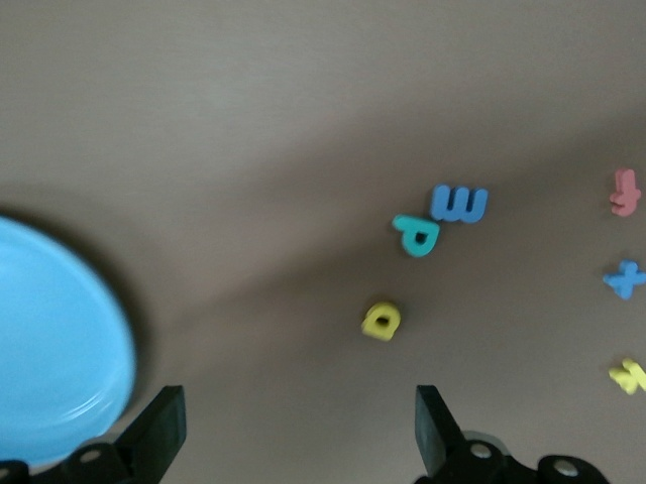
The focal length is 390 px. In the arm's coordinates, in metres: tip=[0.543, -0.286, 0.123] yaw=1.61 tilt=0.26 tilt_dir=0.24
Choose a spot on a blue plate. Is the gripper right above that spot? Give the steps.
Blue plate: pixel (66, 340)
Spot straight below the gripper: (302, 274)
Offset right in the picture ≈ -0.170 m
Offset up in the picture ≈ -0.039 m
Picture right, in the arm's axes = (cos(yaw), sin(yaw)) = (cos(1.61), sin(1.61)) = (-0.039, 0.999)
Picture up, in the arm's axes = (-sin(yaw), cos(yaw)) = (-0.999, -0.039)
Move = offset right * picture right + offset up * picture up = -0.170 * (-0.039, 0.999) + (-0.039) * (-0.999, -0.039) = (0.046, -0.168) m
New position = tip + move = (0.543, -0.286) + (0.046, -0.168) = (0.589, -0.454) m
Distance to move = sqrt(0.046^2 + (-0.168)^2) = 0.174 m
Lined up (within 0.02 m)? 0.174 >= 0.02, so no
